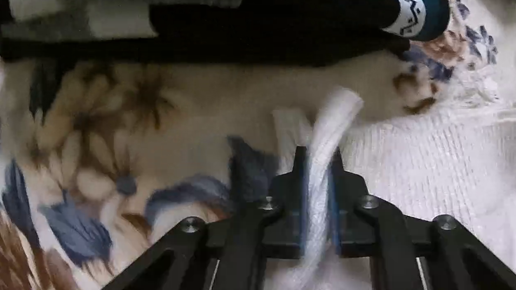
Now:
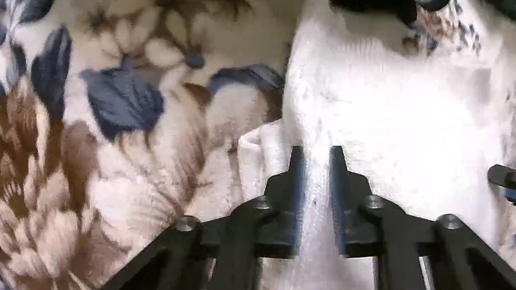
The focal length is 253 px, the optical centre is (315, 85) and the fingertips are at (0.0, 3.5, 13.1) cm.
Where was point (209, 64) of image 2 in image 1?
[141, 188]
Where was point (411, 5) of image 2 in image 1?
[396, 34]
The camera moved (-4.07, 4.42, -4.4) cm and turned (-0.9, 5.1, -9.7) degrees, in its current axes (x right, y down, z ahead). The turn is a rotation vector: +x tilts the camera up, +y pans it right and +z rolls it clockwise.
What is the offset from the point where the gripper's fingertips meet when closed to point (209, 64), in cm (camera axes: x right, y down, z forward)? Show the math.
In image 1: (141, 188)
Lens distortion: too large to triangulate
Depth by eye ≈ 12.8 cm
Right of the camera ≈ -5.7 cm
Down from the camera ≈ -1.1 cm
Offset = (right, down, depth) - fingertips = (-5.7, -1.1, 12.8) - (0.0, 3.5, 13.1) = (-5.7, -4.6, -0.3) cm
Between the fingers? no
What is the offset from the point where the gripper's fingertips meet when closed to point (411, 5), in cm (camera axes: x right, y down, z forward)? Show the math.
In image 1: (396, 34)
Lens distortion: too large to triangulate
Depth by eye ≈ 20.9 cm
Right of the camera ≈ 8.6 cm
Down from the camera ≈ -7.2 cm
Offset = (right, down, depth) - fingertips = (8.6, -7.2, 20.9) - (0.0, 3.5, 13.1) = (8.6, -10.7, 7.8) cm
Between the fingers? no
